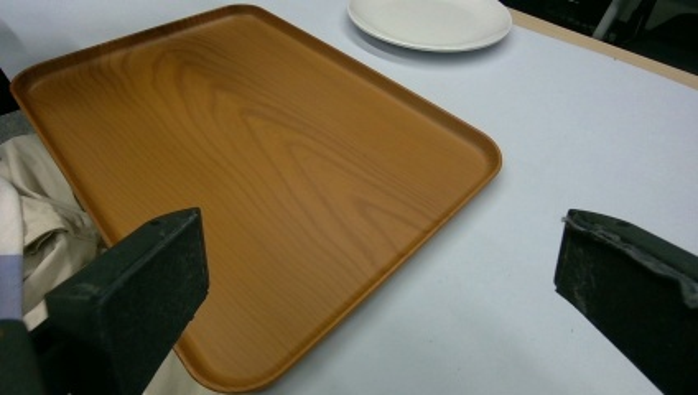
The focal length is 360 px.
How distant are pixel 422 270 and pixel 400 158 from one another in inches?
3.88

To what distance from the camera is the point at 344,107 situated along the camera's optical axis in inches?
12.93

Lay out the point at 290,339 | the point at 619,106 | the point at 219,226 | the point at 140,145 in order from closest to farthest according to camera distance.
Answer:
the point at 290,339
the point at 219,226
the point at 140,145
the point at 619,106

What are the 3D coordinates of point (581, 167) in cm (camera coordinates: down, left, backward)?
(-2.5, -19.3, -29.4)

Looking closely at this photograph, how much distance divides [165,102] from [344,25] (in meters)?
0.237

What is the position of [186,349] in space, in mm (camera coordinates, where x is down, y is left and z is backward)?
(81, 85, -188)

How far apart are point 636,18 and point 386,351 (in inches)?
73.35

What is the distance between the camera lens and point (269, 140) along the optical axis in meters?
0.297

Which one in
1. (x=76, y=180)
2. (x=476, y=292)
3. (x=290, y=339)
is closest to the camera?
(x=290, y=339)

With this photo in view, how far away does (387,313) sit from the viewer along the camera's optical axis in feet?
0.685

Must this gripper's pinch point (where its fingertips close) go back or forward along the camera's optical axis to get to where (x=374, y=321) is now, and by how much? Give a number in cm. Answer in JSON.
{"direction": "forward", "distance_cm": 9.3}

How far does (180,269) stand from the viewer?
0.260ft

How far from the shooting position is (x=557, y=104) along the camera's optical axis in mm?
349

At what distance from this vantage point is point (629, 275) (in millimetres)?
68

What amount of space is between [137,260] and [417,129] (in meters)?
0.275

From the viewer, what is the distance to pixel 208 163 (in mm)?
278

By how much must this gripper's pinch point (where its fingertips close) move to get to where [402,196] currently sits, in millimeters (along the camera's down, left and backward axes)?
(-7, -31, -151)

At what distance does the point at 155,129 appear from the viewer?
0.302 meters

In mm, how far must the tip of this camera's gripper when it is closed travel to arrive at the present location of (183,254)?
56

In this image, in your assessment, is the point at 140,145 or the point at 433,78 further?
the point at 433,78

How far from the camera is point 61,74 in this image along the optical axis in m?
0.350

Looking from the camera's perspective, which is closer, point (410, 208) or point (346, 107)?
point (410, 208)

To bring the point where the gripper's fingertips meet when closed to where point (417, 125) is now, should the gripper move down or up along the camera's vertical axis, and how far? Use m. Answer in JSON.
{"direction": "up", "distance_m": 0.069}

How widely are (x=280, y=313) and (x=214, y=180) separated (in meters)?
0.118

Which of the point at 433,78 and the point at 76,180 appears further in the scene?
the point at 433,78

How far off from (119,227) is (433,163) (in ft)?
0.762

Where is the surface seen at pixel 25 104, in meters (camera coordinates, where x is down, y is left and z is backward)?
(-0.081, 0.283, -0.312)
